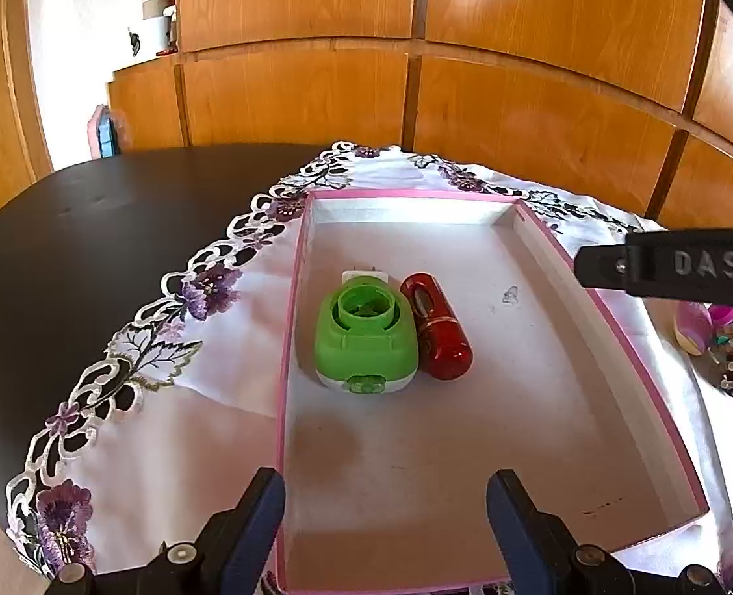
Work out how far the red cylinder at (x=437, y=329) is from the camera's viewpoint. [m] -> 0.203m
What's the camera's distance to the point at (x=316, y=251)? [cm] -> 30.1cm
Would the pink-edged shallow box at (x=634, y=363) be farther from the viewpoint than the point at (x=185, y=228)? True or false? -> False
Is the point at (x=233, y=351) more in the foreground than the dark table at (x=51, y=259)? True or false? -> True
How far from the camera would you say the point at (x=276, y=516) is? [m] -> 0.097m
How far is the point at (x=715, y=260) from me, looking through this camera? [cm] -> 6.5cm
